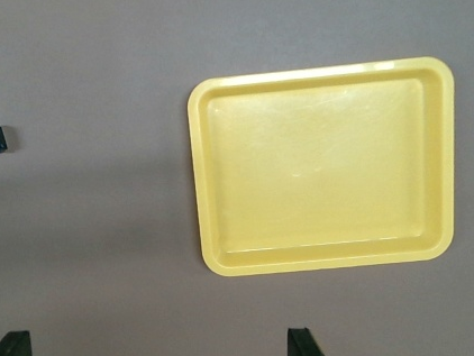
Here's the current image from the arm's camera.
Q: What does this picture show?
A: An empty yellow rectangular tray with rounded corners lies on a plain grey-brown surface, with small dark objects at the edges of the view.
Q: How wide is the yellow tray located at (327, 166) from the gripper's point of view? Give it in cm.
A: approx. 33.6 cm
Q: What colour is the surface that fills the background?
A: Greyish brown
